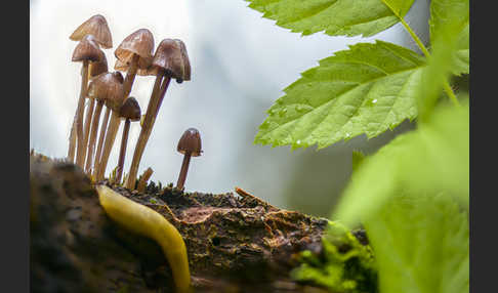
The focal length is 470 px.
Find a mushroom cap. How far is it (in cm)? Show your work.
Position in the image: (171, 59)
Edges: (159, 44), (187, 79)
Size in pixels = sqrt((187 - 159)^2 + (79 - 44)^2) = 45 px
Actual size: about 1.9 cm
Depth = focal length * actual size / size in pixels = 470 * 1.9 / 45 = 19.8 cm
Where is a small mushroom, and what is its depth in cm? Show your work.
Position in the image: (164, 74)
Edges: (127, 187), (177, 40)
Size in pixels = sqrt((177 - 127)^2 + (187 - 40)^2) = 155 px
Actual size: about 6.6 cm
Depth = focal length * actual size / size in pixels = 470 * 6.6 / 155 = 20.0 cm
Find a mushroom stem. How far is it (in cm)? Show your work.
Position in the image: (144, 133)
Edges: (129, 189), (161, 73)
Size in pixels = sqrt((161 - 129)^2 + (189 - 73)^2) = 120 px
Actual size: about 4.9 cm
Depth = focal length * actual size / size in pixels = 470 * 4.9 / 120 = 19.2 cm
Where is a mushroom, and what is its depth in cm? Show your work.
Position in the image: (134, 60)
Edges: (97, 179), (142, 29)
Size in pixels = sqrt((142 - 97)^2 + (179 - 29)^2) = 157 px
Actual size: about 6.8 cm
Depth = focal length * actual size / size in pixels = 470 * 6.8 / 157 = 20.4 cm
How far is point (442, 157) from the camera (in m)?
0.094
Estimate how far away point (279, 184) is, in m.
0.193
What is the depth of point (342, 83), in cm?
14.3
